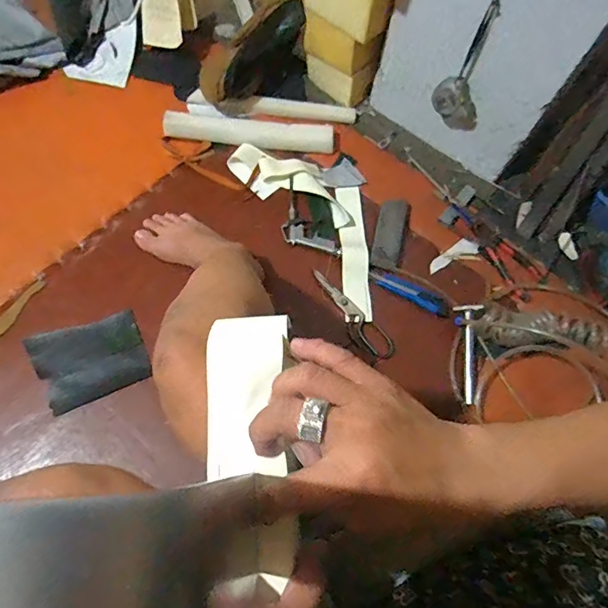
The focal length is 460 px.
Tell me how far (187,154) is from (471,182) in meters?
0.58

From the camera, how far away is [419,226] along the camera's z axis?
36.44 inches

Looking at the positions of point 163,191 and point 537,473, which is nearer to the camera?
point 537,473

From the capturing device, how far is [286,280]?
842 millimetres

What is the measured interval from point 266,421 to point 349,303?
565 millimetres

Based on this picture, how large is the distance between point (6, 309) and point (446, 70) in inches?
35.32

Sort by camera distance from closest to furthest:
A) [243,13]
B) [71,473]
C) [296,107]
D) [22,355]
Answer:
[71,473] < [22,355] < [296,107] < [243,13]

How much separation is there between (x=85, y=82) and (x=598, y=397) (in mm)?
1178

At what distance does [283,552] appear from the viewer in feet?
0.95

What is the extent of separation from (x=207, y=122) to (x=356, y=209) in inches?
13.81

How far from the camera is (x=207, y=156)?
94.8 centimetres

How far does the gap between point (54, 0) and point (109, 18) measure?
4.34 inches

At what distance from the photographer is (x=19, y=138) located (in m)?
0.94

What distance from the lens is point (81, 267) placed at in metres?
0.84

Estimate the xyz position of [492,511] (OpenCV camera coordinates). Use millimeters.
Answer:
(116, 128, 276)

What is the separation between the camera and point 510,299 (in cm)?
87.7

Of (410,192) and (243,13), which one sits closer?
(410,192)

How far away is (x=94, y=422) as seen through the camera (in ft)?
2.33

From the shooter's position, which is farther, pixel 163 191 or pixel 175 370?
pixel 163 191

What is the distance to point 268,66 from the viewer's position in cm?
98.8

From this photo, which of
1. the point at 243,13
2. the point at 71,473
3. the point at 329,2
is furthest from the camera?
the point at 243,13

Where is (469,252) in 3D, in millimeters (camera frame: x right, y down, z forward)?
(319, -97, 907)

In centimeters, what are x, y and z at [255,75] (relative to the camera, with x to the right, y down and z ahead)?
(-10.1, -46.6, 97.6)
